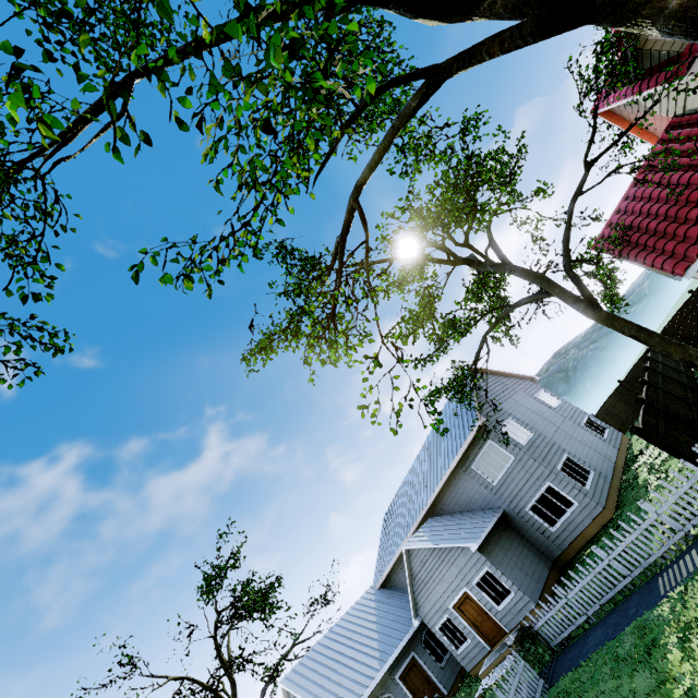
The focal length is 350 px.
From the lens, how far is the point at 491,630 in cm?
1563

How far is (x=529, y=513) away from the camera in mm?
16719

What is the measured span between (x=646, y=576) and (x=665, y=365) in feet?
42.3

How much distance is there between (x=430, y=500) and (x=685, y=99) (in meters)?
20.0

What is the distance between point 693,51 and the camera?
10.2 m

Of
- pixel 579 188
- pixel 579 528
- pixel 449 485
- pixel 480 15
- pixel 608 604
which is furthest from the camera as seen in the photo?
pixel 449 485

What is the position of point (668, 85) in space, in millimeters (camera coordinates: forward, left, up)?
(11094, -10140, 8372)

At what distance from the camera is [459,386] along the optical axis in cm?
1638

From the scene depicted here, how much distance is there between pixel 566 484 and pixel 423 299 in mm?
10678

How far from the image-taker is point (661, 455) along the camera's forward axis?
13852 mm

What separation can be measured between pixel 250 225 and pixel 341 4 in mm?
3905

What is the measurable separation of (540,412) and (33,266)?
76.2ft

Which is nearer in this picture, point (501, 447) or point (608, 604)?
point (608, 604)

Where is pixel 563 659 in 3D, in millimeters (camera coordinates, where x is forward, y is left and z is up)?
(10508, -6452, -9342)

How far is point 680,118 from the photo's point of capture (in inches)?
520

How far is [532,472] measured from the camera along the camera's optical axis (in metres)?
16.4

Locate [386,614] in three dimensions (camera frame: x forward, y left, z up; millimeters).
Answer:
(20812, -2244, -15837)

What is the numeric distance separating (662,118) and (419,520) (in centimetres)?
2204

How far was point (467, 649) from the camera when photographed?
651 inches

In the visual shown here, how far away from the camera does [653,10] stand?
5668mm

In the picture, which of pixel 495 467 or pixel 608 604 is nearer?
pixel 608 604

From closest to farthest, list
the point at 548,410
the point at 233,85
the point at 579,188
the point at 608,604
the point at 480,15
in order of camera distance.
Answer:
1. the point at 233,85
2. the point at 480,15
3. the point at 608,604
4. the point at 579,188
5. the point at 548,410
